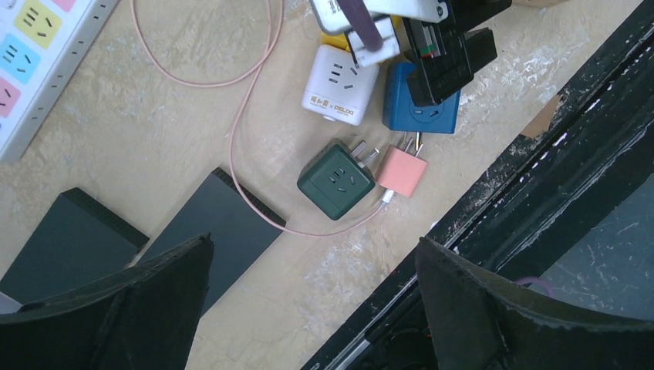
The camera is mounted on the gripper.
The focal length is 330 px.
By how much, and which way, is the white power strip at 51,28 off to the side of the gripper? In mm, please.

250 millimeters left

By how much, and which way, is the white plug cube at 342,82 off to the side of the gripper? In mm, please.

17 millimeters right

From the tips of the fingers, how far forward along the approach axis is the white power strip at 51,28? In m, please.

0.230 meters

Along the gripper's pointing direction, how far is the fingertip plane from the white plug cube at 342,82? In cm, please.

17.8 centimeters

